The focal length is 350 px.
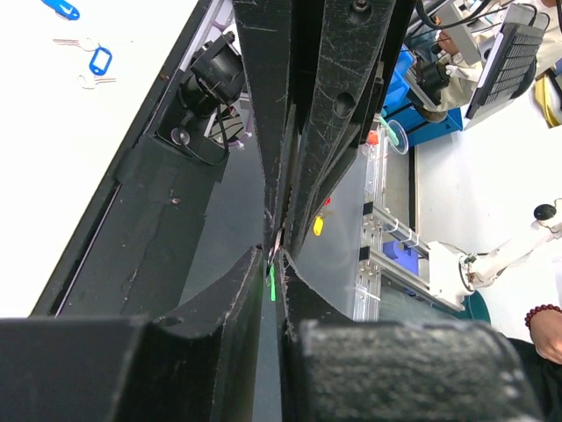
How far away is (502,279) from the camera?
1.934 meters

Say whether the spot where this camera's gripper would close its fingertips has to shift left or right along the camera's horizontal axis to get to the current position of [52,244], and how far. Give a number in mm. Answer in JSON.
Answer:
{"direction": "left", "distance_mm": 259}

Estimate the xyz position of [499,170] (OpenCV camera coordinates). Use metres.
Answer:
(1.430, -0.291, 2.220)

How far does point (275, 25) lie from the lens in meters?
0.121

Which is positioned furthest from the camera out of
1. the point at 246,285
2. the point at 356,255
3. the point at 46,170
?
the point at 356,255

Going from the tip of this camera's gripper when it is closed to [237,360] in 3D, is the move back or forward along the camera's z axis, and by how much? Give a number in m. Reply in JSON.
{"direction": "back", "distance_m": 0.066}

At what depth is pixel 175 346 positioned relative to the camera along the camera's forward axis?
1.69 inches

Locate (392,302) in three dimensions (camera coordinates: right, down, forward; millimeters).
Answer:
(290, 225, 882)

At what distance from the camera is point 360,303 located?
2.405 ft

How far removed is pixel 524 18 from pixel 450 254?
557 millimetres

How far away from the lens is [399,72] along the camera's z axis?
102.8 cm

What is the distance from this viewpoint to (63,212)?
41.5 cm

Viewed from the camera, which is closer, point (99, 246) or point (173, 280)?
point (99, 246)

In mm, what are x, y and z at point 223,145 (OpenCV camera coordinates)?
(-96, -120, 598)

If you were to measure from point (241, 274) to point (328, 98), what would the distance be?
75mm

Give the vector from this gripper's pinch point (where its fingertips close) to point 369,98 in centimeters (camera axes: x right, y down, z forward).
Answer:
(4.6, -7.0, 0.6)

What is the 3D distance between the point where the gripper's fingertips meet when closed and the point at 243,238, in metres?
0.437

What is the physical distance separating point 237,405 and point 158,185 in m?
0.459

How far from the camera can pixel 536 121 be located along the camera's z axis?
2164 mm

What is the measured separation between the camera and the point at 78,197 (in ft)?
1.410

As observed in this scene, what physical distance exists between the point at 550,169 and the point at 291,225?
8.024 feet

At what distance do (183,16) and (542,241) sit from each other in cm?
91.8

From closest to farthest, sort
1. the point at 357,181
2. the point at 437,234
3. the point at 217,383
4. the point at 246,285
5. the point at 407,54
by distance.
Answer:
the point at 217,383 → the point at 246,285 → the point at 357,181 → the point at 407,54 → the point at 437,234

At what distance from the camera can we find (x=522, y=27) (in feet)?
1.705

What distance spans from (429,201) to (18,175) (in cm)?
255.9

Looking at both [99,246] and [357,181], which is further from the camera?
[357,181]

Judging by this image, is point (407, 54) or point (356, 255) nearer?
point (356, 255)
